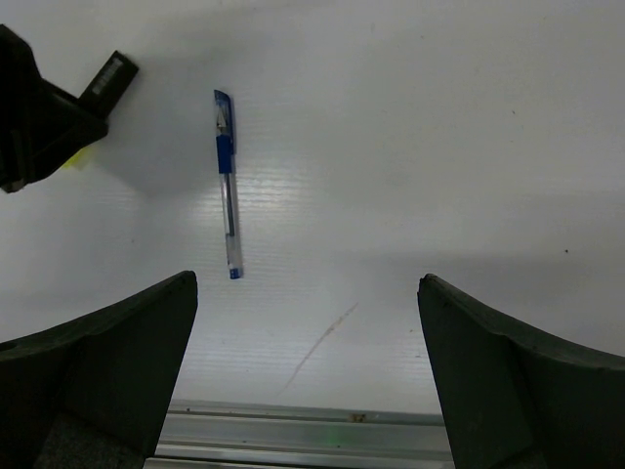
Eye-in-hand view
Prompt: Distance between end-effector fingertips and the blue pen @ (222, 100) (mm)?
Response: 204

